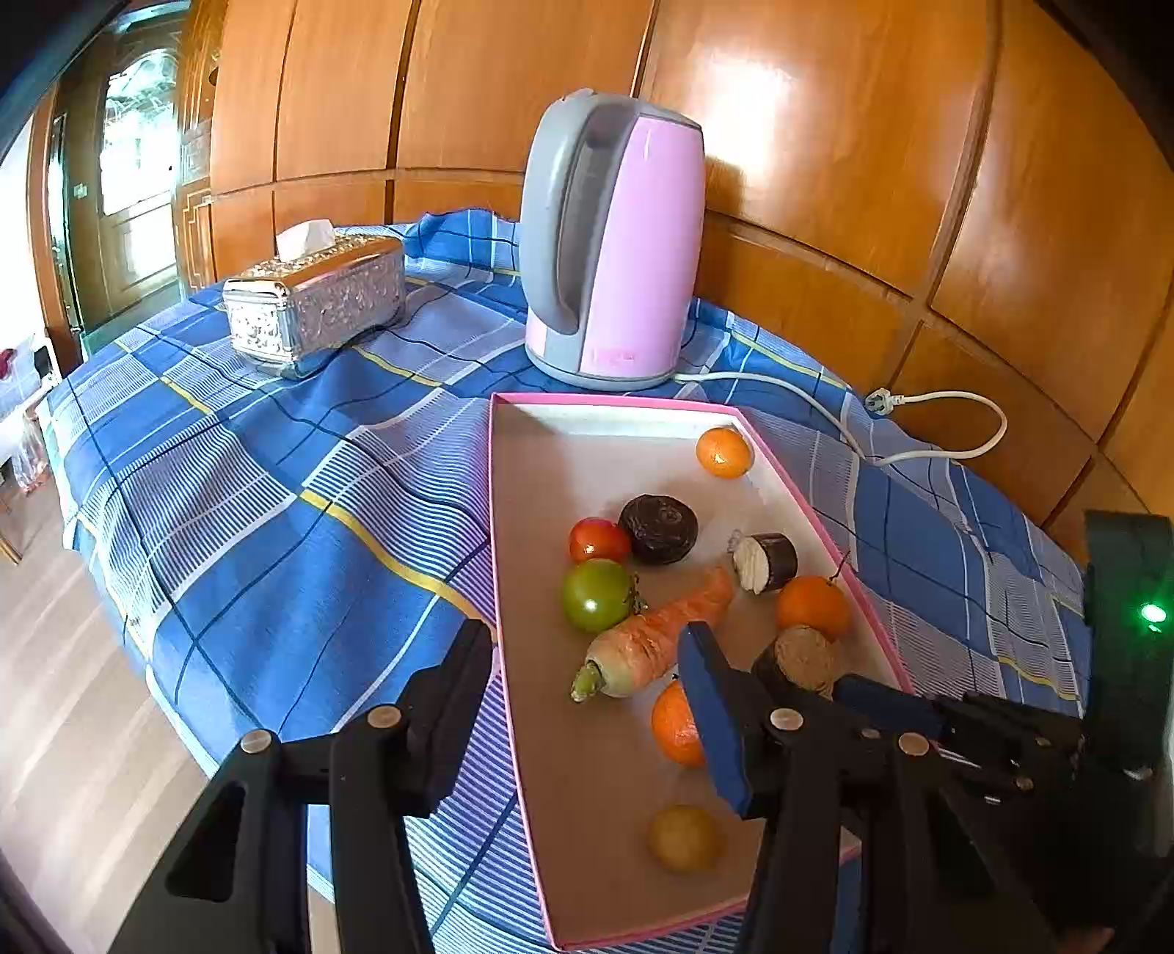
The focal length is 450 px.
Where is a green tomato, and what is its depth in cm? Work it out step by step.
Pixel: (596, 591)
Endpoints: (563, 596), (629, 596)
Size in pixels = 629 − 563 = 66 px
Physical size ≈ 2.8 cm
Depth = focal length × physical size / size in pixels = 450 × 2.8 / 66 = 19.1 cm
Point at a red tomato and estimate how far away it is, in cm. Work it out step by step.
Pixel: (596, 538)
Endpoints: (568, 541), (628, 539)
Size in pixels = √((628 − 568)² + (541 − 539)²) = 60 px
Physical size ≈ 2.9 cm
Depth = focal length × physical size / size in pixels = 450 × 2.9 / 60 = 21.8 cm
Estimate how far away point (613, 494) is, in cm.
27.1
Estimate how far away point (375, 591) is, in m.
0.194
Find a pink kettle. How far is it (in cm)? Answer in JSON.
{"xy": [613, 194], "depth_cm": 25.4}
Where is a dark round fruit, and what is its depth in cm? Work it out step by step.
Pixel: (662, 528)
Endpoints: (646, 494), (676, 560)
Size in pixels = √((676 − 646)² + (560 − 494)²) = 72 px
Physical size ≈ 3.9 cm
Depth = focal length × physical size / size in pixels = 450 × 3.9 / 72 = 24.4 cm
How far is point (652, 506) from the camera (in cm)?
23.6
